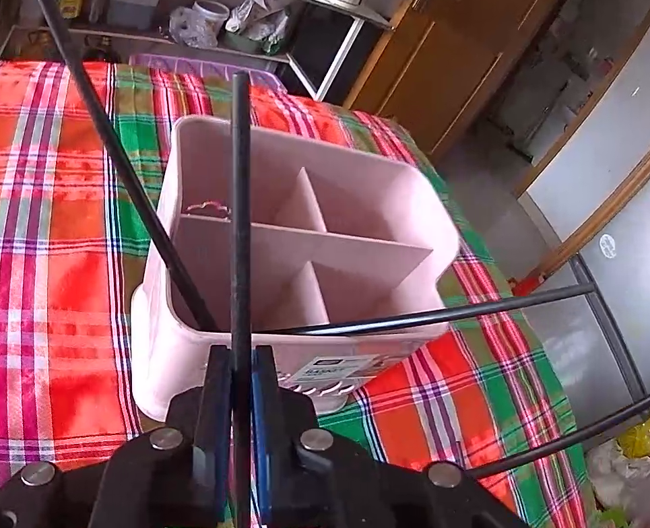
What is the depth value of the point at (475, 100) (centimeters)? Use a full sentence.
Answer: Along the camera's viewing axis, the point at (475, 100) is 171.5 centimeters out.
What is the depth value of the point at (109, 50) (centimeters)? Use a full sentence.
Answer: Along the camera's viewing axis, the point at (109, 50) is 113.8 centimeters out.
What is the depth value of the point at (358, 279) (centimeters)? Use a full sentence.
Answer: Along the camera's viewing axis, the point at (358, 279) is 22.9 centimeters out.
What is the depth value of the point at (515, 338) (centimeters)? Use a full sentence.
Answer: Along the camera's viewing axis, the point at (515, 338) is 43.2 centimeters out.
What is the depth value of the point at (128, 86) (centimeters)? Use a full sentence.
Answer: Along the camera's viewing axis, the point at (128, 86) is 37.9 centimeters out.
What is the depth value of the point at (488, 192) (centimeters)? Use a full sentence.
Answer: Along the camera's viewing axis, the point at (488, 192) is 259.2 centimeters out.
